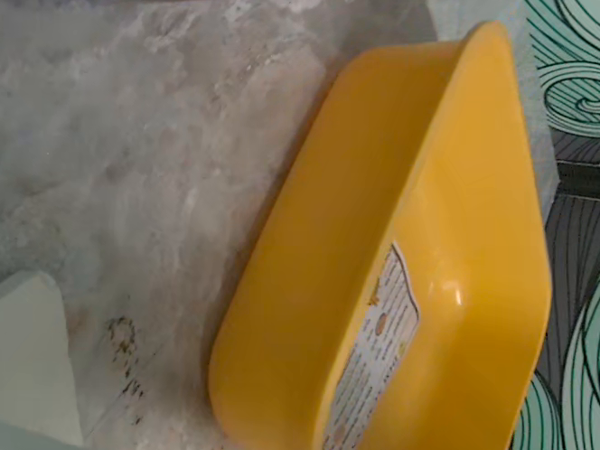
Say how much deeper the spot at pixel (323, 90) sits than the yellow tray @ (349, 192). 5.4 cm
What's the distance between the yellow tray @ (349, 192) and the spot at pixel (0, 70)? 17.7 cm
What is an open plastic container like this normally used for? Holding or storing things
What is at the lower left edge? It is part of a plain, pale whitish object, but it's not clear what it is.
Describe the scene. A glossy yellow plastic container with a printed label inside sits on a grey, marbled surface. On the right is a patterned material with green swirls and dark areas. Part of a pale object shows at the lower left.
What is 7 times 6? 42
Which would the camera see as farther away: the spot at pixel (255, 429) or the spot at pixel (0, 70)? The spot at pixel (255, 429)
